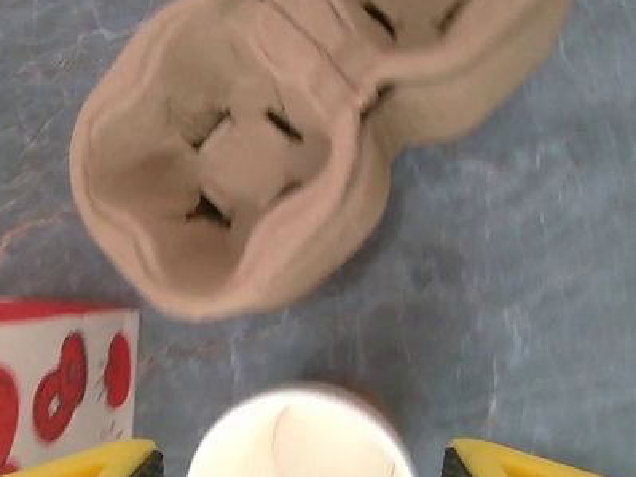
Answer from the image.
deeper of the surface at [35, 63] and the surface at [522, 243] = the surface at [35, 63]
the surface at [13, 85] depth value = 14.7 in
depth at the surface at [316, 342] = 13.1 in
